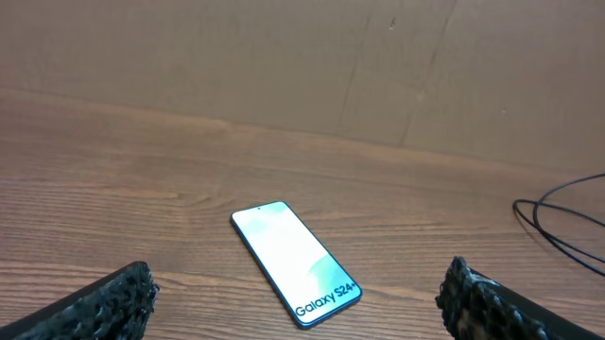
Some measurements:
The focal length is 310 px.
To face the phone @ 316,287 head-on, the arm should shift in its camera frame down.
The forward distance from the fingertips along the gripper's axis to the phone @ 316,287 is 141 millimeters.
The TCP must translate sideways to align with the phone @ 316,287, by 13 millimeters right.
